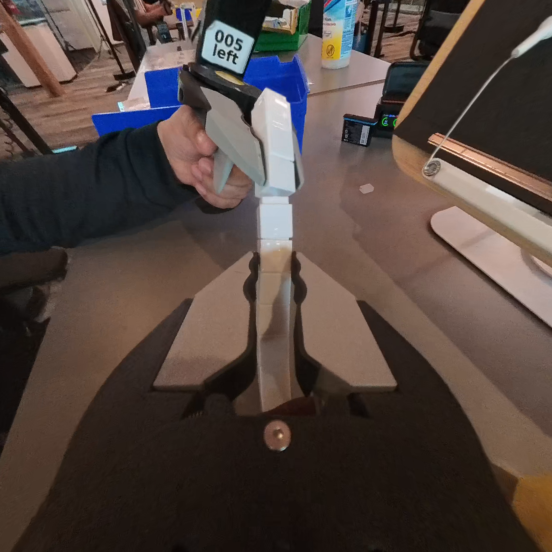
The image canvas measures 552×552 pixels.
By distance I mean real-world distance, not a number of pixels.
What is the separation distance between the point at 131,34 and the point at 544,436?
4.344 m

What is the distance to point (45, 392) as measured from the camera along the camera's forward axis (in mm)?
194

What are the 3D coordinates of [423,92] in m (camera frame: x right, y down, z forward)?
(0.128, -0.159, 0.201)

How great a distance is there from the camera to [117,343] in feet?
0.705

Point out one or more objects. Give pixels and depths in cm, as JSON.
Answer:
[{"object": "white segmented bar", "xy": [275, 221], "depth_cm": 13.9}, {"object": "worktop", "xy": [373, 239], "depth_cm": 26.6}, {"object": "monitor stand", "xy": [490, 254], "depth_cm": 23.5}]

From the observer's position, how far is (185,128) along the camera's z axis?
204 millimetres

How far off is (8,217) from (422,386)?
0.396 m

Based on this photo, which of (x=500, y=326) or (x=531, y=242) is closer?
(x=531, y=242)

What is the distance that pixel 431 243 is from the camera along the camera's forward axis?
0.834ft

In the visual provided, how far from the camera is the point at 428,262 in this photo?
0.785 feet

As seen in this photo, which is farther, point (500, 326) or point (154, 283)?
point (154, 283)

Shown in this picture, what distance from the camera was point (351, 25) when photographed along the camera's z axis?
615mm

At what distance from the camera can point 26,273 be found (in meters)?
0.365

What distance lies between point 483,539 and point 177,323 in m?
0.086

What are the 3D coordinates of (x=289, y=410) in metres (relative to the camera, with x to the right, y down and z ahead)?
(0.009, 0.088, 0.151)

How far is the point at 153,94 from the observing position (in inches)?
17.01

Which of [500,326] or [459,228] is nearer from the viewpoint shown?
[500,326]

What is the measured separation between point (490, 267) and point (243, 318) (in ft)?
0.857
